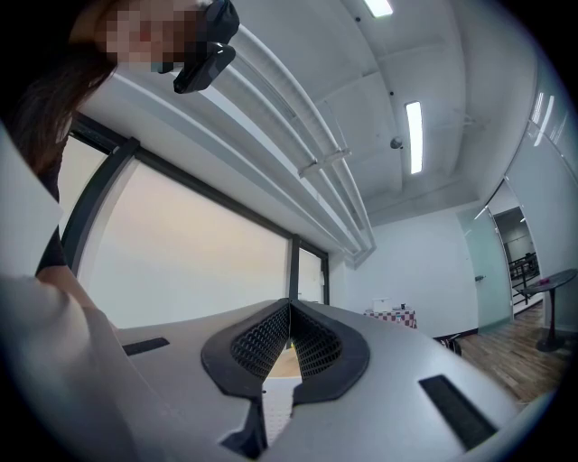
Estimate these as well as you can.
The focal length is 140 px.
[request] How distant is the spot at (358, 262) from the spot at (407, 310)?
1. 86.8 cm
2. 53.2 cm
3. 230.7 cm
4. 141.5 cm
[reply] 4
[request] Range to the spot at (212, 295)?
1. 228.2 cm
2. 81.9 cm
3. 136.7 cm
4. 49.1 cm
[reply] 2
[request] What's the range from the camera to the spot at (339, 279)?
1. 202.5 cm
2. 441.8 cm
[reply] 1
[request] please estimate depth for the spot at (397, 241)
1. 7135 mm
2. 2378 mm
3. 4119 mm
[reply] 2
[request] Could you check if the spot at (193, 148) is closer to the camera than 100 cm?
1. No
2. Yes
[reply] 2
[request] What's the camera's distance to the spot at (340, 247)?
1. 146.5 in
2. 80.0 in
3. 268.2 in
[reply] 2
